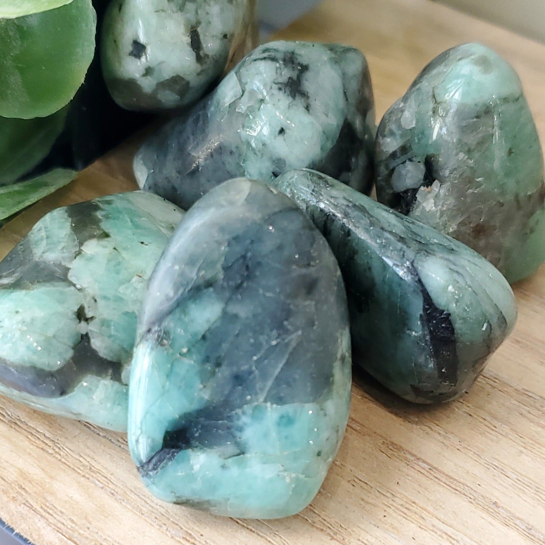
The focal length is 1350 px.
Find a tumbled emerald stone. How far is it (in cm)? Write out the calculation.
Pixel: (241, 359)
Opposite edges: (229, 513), (256, 181)
Apparent size = sqrt((256 - 229)**2 + (513 - 181)**2) = 333 px
Physical size ~ 3.0 cm
Distance = focal length * physical size / apparent size = 1350 * 3.0 / 333 = 12.2 cm
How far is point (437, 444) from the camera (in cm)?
13.2
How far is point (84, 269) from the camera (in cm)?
13.1
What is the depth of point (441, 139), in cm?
13.9
